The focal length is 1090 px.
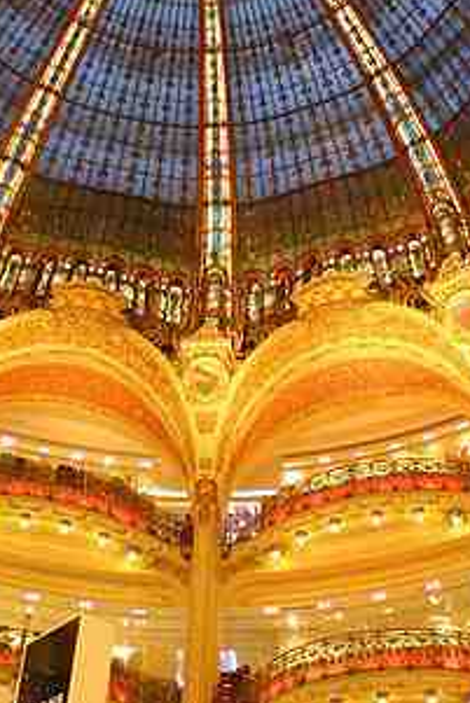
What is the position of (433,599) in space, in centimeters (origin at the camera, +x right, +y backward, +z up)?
(647, -3618, -802)

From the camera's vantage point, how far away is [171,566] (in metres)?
36.4

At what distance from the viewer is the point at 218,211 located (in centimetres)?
4178

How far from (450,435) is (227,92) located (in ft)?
50.0

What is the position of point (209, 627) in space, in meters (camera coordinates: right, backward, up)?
(-0.77, -33.82, -8.29)

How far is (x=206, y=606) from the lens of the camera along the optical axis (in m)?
34.4

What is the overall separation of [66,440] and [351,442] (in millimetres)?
10712

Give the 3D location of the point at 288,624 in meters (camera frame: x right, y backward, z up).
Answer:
(1.84, -37.93, -9.24)

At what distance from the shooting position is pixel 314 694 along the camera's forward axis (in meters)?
31.2

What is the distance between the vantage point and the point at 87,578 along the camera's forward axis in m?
36.8

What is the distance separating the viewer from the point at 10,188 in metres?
40.2

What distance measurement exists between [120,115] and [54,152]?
2.85m

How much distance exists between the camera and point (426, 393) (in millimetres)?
39703

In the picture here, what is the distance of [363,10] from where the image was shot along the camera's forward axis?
128ft

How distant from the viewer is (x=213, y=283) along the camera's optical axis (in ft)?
135

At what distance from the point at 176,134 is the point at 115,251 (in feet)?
16.6

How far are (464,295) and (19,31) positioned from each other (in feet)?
61.2

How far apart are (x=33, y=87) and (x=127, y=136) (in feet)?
12.8
